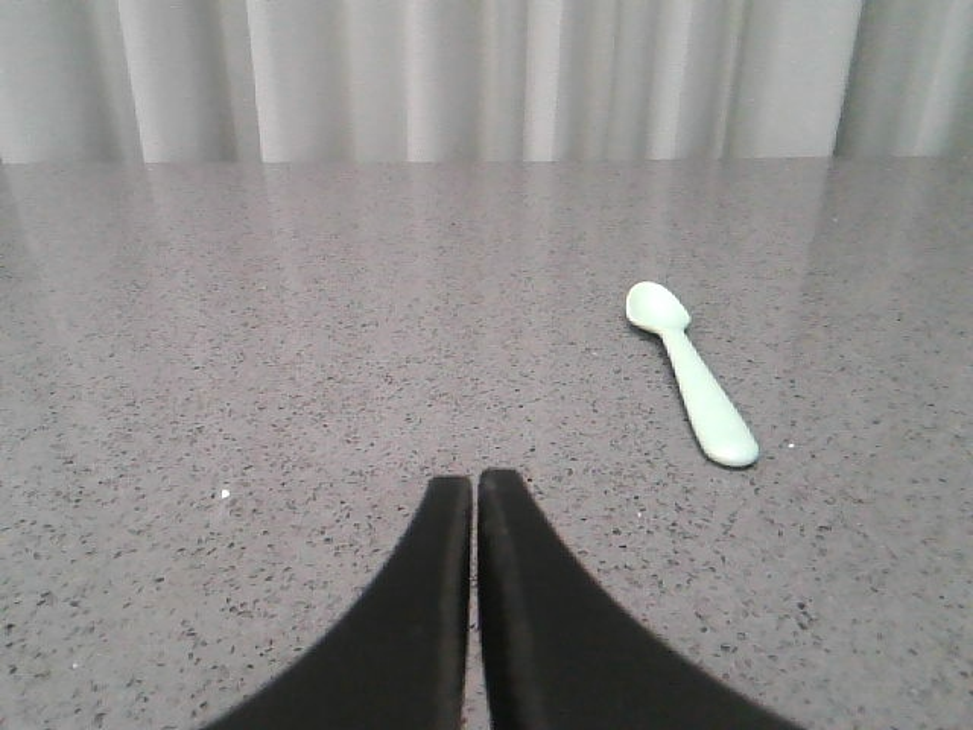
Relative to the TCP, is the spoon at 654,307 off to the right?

yes

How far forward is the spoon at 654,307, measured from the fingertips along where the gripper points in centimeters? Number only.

28.3

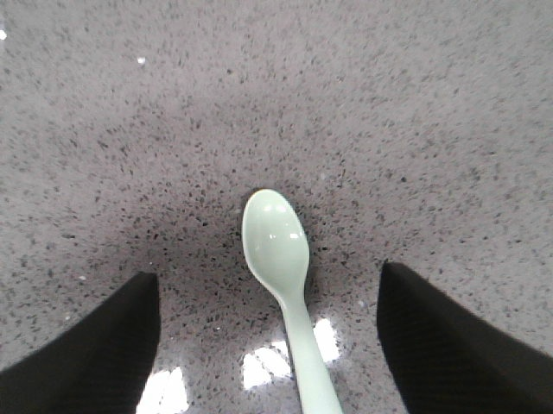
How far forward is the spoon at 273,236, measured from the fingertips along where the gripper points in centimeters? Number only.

9.6

